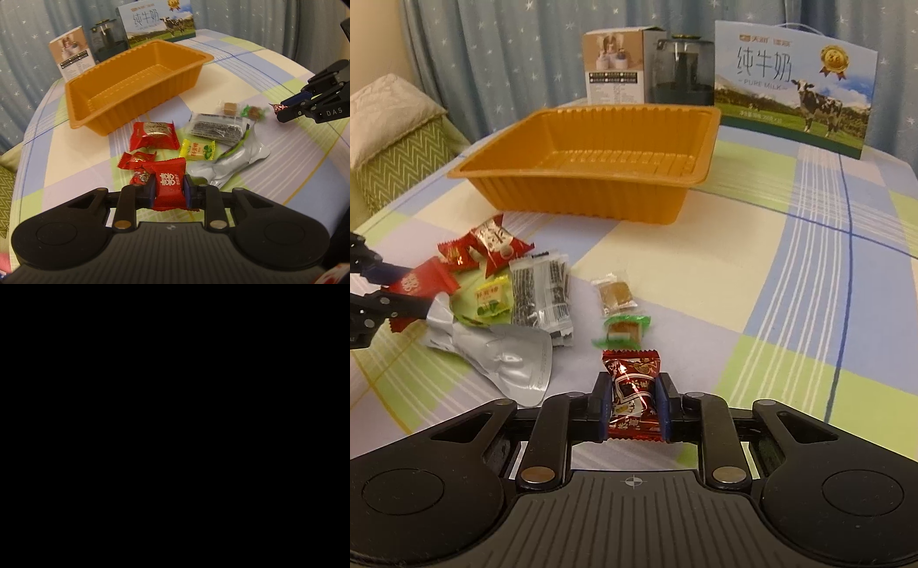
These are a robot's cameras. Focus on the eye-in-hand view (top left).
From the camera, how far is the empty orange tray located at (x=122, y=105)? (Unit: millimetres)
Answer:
Looks like 237 mm.
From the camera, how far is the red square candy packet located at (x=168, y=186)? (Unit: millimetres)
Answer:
Looks like 134 mm.
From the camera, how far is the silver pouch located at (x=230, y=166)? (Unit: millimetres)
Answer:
Looks like 171 mm.
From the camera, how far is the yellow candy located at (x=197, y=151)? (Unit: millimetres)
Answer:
Looks like 203 mm.
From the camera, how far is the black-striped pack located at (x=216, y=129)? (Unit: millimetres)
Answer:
Looks like 210 mm.
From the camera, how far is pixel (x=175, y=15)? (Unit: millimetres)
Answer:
Looks like 488 mm.
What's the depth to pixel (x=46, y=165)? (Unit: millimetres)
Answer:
The camera is 248 mm from pixel (x=46, y=165).
